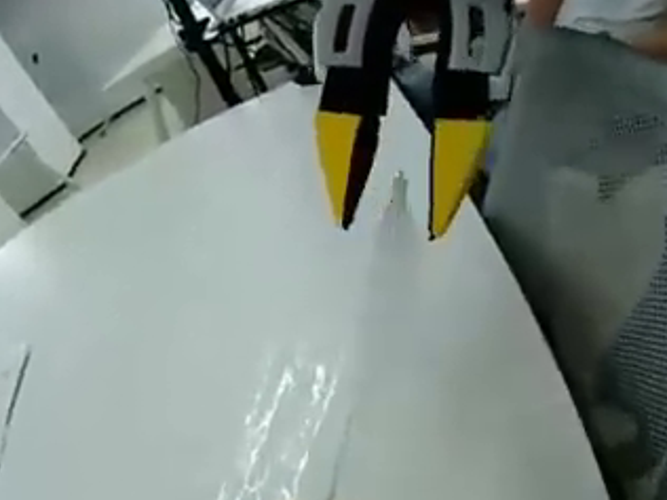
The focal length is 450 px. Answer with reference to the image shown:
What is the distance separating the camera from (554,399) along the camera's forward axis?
23.7 cm

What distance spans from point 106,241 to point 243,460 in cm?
46.4

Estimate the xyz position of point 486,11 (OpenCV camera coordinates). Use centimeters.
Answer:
(6.2, -9.9, 15.8)

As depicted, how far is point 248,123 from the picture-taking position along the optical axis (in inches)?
27.58

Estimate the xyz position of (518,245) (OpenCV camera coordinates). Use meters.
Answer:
(0.145, -0.006, 0.331)

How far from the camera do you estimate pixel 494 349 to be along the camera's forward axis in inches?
10.96

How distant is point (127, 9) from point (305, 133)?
13.898ft

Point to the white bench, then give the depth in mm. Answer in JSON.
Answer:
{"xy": [119, 347], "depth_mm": 427}

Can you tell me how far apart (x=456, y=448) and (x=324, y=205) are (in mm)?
286

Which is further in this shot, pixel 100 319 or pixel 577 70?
pixel 100 319

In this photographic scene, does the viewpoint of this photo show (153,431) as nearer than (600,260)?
No

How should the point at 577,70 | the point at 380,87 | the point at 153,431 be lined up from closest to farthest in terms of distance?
the point at 380,87
the point at 577,70
the point at 153,431

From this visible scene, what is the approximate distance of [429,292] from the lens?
33.3 centimetres

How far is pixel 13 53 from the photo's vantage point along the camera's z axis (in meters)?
3.49

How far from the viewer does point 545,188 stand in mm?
295

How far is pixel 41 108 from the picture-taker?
3.45 metres

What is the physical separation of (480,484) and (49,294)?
2.105ft

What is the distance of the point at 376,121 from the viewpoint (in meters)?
0.19
